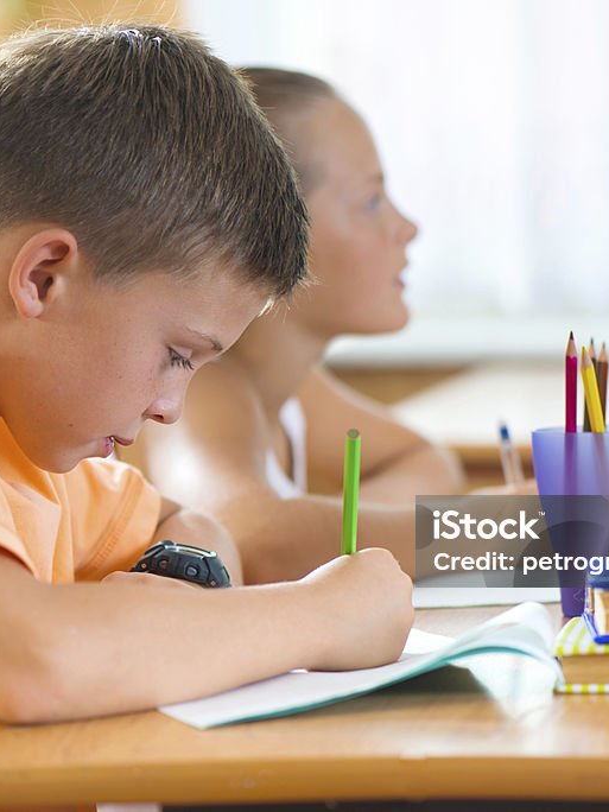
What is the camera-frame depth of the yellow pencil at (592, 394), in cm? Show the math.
Edges: (589, 343), (597, 433)
True size across the view ≈ 5.2 cm
Size in pixels = √((597 - 589)² + (433 - 343)²) = 90 px
Focal length ≈ 2950 px
Depth = focal length × true size / size in pixels = 2950 × 5.2 / 90 = 170.4 cm
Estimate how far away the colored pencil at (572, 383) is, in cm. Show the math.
Edges: (571, 332), (571, 434)
True size across the view ≈ 5.9 cm
Size in pixels = 434 - 332 = 102 px
Depth = focal length × true size / size in pixels = 2950 × 5.9 / 102 = 170.6 cm
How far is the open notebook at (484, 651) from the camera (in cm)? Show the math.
Edges: (163, 714), (553, 613)
True size across the view ≈ 20.6 cm
Size in pixels = √((553 - 163)² + (714 - 613)²) = 403 px
Depth = focal length × true size / size in pixels = 2950 × 20.6 / 403 = 150.8 cm
